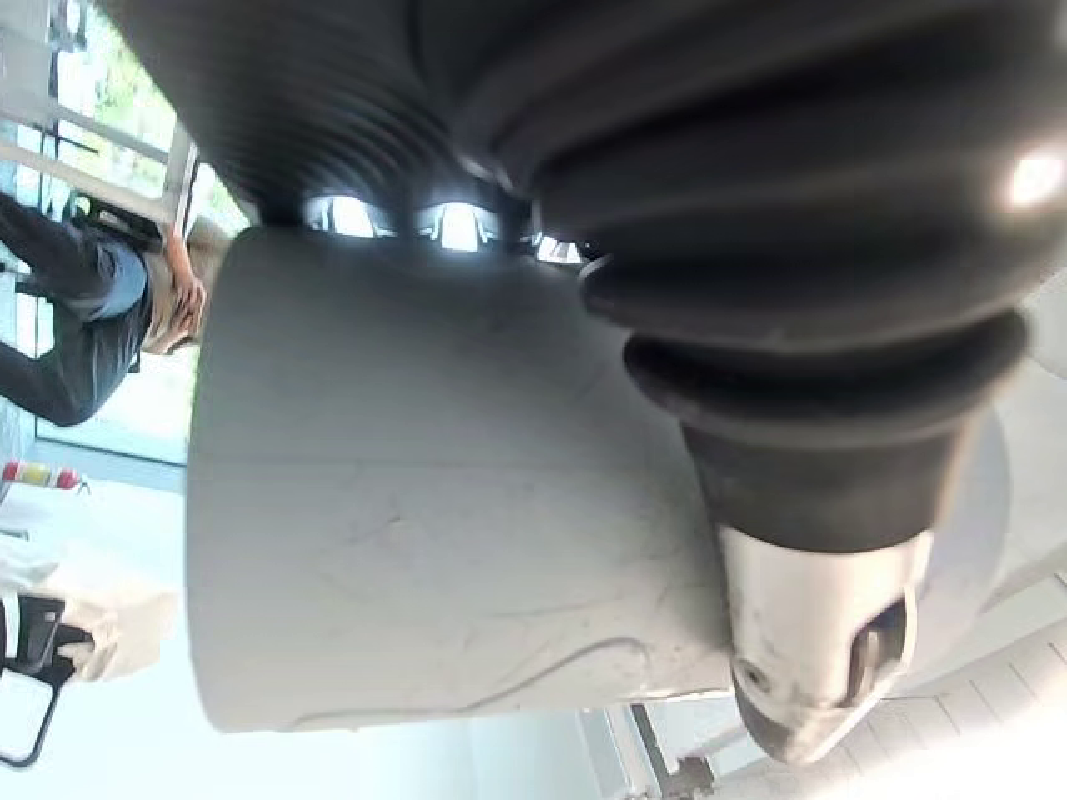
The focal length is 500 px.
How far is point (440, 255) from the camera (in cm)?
8.6
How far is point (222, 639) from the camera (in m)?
0.07
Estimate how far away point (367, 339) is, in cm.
7.8
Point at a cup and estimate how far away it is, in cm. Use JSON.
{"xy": [434, 500], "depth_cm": 7.4}
